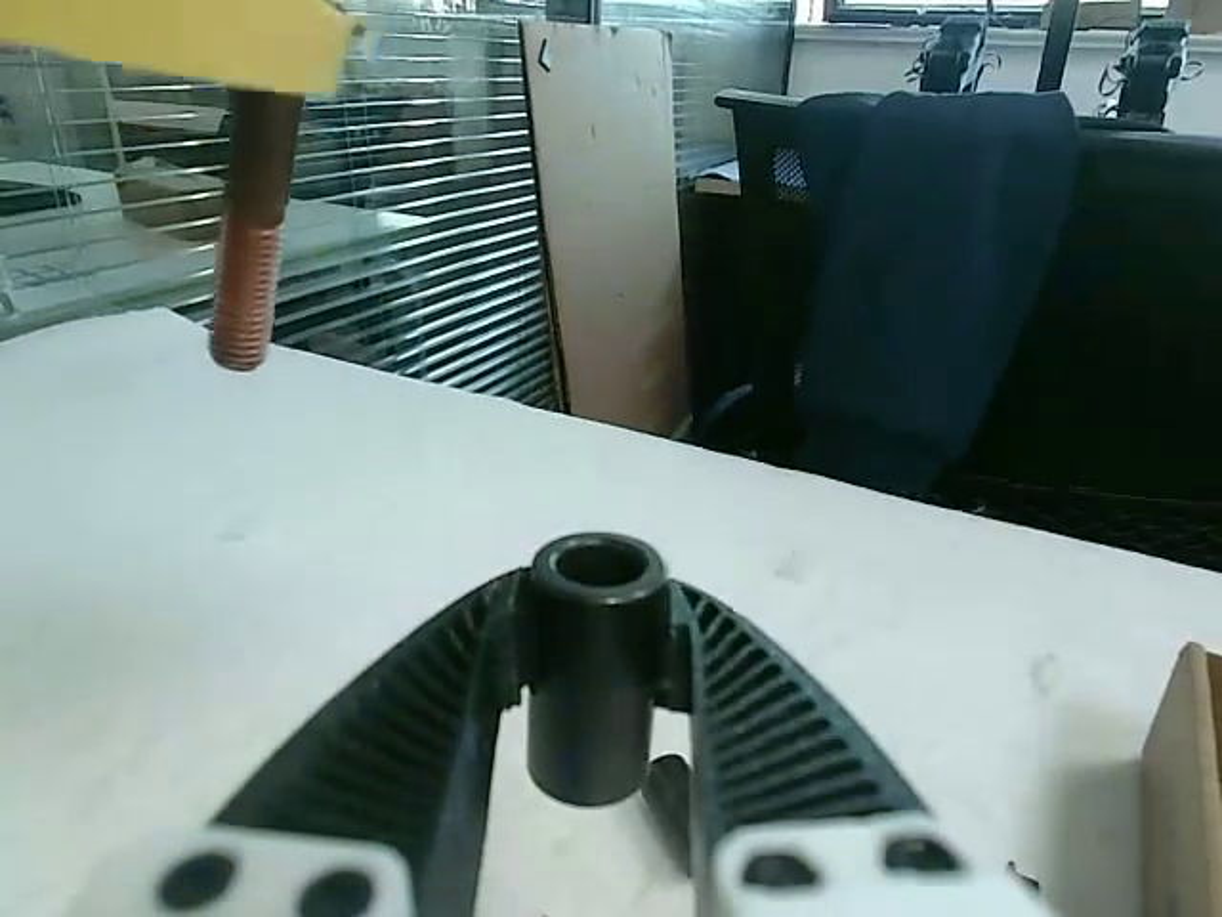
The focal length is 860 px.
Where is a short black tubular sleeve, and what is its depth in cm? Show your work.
Position in the image: (596, 660)
Opposite edges: (579, 805), (607, 533)
Span in the image = √((607 - 579)² + (805 - 533)²) = 273 px
True span ≈ 4.2 cm
Distance = focal length × true span / span in the image = 860 × 4.2 / 273 = 13.2 cm
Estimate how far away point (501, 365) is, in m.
1.406
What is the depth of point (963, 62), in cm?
113.9
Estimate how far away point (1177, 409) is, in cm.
59.6
